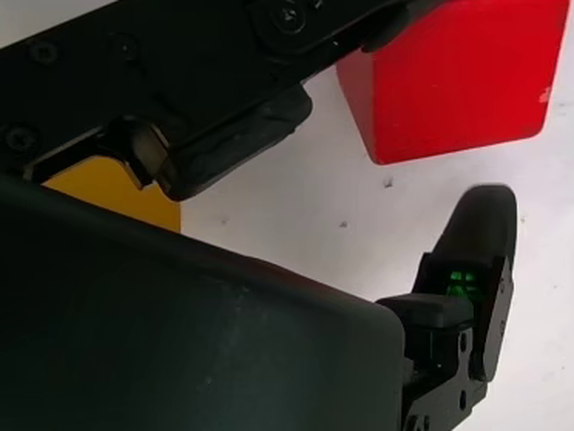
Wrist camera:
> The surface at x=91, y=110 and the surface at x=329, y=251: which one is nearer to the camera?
the surface at x=91, y=110
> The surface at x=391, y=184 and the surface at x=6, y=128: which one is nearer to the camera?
the surface at x=6, y=128
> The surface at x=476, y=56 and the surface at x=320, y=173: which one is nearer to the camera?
the surface at x=476, y=56
